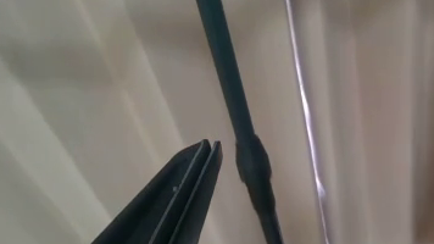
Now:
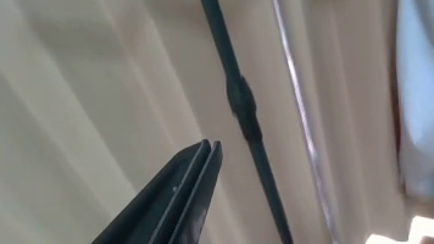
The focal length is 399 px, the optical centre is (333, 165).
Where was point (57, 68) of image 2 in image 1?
[26, 94]
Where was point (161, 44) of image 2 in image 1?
[154, 69]
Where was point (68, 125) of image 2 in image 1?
[39, 156]
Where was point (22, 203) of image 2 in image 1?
out of view
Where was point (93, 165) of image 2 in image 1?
[68, 199]
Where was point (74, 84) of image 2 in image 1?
[47, 112]
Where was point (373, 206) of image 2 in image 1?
[379, 242]
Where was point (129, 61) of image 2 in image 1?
[115, 88]
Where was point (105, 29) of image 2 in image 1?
[86, 52]
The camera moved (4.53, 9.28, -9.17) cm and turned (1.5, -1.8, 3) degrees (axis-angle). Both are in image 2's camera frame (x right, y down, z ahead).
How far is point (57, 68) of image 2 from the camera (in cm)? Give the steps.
In image 1: (26, 94)
Lens distortion: small
Without the rotation = (26, 94) rotated by (-1.5, 1.8, -3) degrees = (44, 122)
Parallax in y = 122 - 68 = 54 px
Pixels from centre = 122 - 165 = -43 px
Depth = (focal length · move down - pixels from centre · move ahead) / parallax = (399 · 9.28 - (-43) · (-9.17)) / 54 = (3702.72 - 394.31) / 54 = 3308.41 / 54 = 61.3 cm
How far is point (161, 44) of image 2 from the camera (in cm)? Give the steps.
In image 1: (154, 69)
Lens distortion: small
Without the rotation = (154, 69) rotated by (-1.5, 1.8, -3) degrees = (165, 90)
Parallax in y = 90 - 44 = 46 px
Pixels from centre = 90 - 165 = -75 px
Depth = (focal length · move down - pixels from centre · move ahead) / parallax = (399 · 9.28 - (-75) · (-9.17)) / 46 = (3702.72 - 687.75) / 46 = 3014.97 / 46 = 65.5 cm
